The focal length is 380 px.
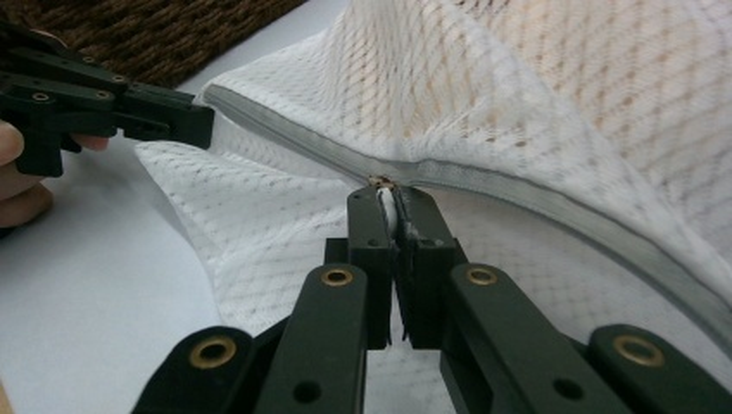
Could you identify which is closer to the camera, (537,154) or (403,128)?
(537,154)

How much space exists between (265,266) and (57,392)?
9.5cm

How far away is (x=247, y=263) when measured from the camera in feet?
0.494

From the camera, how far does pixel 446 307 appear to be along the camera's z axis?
0.077 metres

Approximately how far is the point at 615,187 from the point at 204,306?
149mm

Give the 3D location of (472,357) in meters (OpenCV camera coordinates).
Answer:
(0.020, 0.028, 0.069)

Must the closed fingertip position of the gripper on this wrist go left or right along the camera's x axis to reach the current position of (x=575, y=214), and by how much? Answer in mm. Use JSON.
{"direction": "right", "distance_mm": 39}

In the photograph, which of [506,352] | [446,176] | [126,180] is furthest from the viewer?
[126,180]

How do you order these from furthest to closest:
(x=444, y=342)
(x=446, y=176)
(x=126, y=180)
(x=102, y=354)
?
(x=126, y=180) > (x=102, y=354) > (x=446, y=176) > (x=444, y=342)

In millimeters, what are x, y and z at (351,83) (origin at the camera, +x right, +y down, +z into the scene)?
(-6, -53, 160)

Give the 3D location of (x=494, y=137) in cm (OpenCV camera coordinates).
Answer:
(3.2, -1.8, 9.3)

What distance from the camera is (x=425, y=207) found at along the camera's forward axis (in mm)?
96

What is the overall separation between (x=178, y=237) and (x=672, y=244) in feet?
0.623

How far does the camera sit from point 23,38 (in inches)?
6.91

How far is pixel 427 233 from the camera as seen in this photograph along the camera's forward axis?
84 millimetres

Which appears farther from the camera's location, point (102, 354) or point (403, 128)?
point (102, 354)

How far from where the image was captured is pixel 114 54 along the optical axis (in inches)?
9.41

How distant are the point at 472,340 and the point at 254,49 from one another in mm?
291

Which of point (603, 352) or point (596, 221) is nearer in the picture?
point (603, 352)

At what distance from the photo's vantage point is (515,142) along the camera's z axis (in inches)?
3.55

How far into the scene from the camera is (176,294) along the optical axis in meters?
0.164

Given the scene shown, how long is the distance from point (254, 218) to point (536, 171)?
4.55 inches

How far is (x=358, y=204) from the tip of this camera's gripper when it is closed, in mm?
19

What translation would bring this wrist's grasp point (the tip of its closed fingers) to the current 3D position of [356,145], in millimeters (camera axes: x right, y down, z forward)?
(-12, -30, 19)

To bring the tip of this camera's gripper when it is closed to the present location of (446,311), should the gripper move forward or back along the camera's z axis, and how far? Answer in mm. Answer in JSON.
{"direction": "back", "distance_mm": 35}

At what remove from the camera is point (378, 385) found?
10.0 centimetres

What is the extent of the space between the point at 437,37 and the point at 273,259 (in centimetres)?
10.3
